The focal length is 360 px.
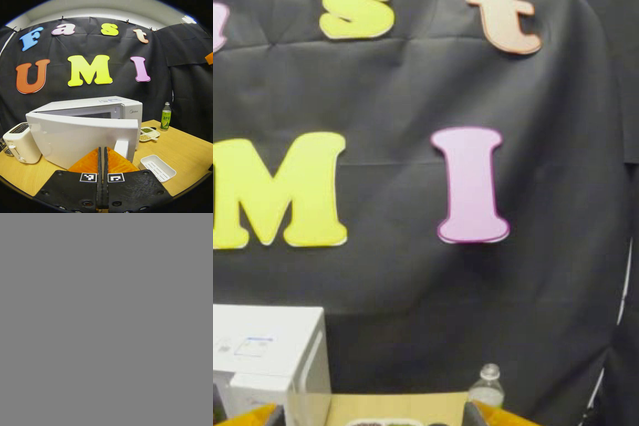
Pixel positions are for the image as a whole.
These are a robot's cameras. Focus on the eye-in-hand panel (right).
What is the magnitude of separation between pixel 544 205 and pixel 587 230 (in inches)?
5.79

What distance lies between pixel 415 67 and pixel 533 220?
0.51 metres

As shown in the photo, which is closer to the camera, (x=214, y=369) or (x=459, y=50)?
(x=214, y=369)

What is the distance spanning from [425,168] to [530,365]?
64.0cm

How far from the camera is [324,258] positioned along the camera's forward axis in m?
0.79

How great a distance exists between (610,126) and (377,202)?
0.69 metres

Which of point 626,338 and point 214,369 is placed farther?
point 626,338

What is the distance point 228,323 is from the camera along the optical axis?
0.52m

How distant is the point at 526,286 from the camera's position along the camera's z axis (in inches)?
33.21

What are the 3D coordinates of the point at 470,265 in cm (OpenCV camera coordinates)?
(10.6, 13.5, 82.4)

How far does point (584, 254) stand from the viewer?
0.86 metres

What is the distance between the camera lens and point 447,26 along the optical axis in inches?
32.27

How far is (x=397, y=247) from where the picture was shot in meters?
0.80

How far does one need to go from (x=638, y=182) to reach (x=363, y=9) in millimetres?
879

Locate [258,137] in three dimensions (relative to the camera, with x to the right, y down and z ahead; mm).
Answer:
(-391, -221, 772)

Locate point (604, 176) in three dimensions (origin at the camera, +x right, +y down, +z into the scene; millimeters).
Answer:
(481, -129, 865)

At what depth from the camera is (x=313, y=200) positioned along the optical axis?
79.1cm

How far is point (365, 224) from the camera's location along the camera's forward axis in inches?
31.44

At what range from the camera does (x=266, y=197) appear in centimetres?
77.5

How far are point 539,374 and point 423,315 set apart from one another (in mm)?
402

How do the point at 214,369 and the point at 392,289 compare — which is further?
the point at 392,289
